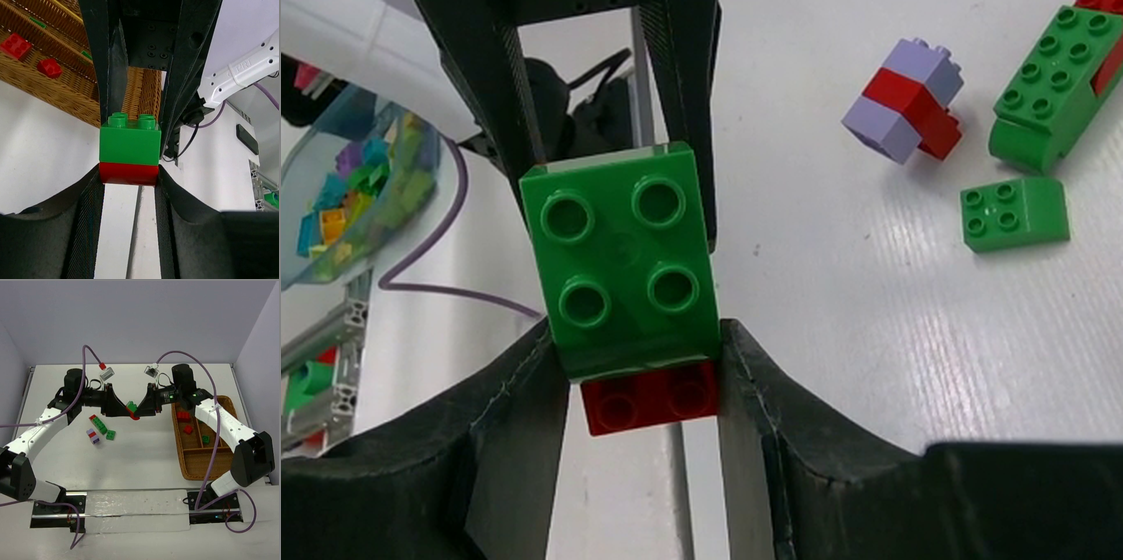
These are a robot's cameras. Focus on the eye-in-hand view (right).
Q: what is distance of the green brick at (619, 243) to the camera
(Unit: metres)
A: The green brick at (619, 243) has a depth from the camera of 0.122 metres.
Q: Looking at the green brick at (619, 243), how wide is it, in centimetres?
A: Width-wise, the green brick at (619, 243) comes in at 3.2 centimetres.
